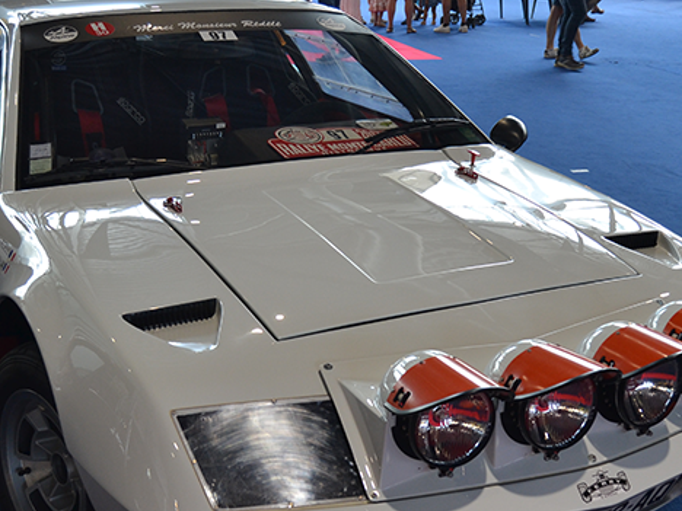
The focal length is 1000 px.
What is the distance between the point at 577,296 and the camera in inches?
86.1

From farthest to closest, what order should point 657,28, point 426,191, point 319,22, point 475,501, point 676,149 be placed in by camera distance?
point 657,28 > point 676,149 > point 319,22 > point 426,191 > point 475,501

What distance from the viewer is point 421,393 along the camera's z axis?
1.68 m

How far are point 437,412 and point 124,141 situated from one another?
4.83 ft

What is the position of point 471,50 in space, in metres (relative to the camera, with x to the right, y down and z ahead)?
(1.56, -2.44, 11.97)

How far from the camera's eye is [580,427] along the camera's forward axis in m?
1.81

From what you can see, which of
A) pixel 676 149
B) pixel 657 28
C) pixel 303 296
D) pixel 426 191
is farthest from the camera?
pixel 657 28

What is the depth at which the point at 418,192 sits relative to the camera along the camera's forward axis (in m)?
2.69

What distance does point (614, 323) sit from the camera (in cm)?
200

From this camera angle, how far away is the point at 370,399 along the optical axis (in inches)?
71.3

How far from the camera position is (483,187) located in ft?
9.15

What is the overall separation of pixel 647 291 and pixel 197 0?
1.75 metres

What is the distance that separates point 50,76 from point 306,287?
1.19 metres

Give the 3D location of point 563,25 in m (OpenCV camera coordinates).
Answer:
(2.28, -2.36, 10.28)

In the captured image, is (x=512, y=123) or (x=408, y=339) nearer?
(x=408, y=339)

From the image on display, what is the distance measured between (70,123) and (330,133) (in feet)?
2.46

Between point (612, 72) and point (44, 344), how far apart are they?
915 cm

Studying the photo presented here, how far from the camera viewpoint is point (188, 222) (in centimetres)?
245

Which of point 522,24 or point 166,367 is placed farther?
point 522,24

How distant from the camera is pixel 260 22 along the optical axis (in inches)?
126

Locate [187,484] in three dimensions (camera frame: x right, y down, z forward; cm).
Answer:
(-26, 39, 171)

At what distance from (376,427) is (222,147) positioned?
133 centimetres

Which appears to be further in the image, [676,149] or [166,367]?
[676,149]
